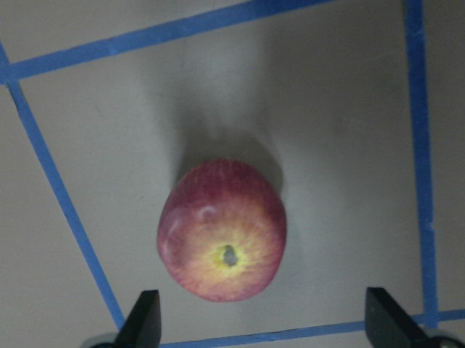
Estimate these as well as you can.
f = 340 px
left-right and up-down from the gripper axis to the apple - 1.9 centimetres left, then 2.7 centimetres up
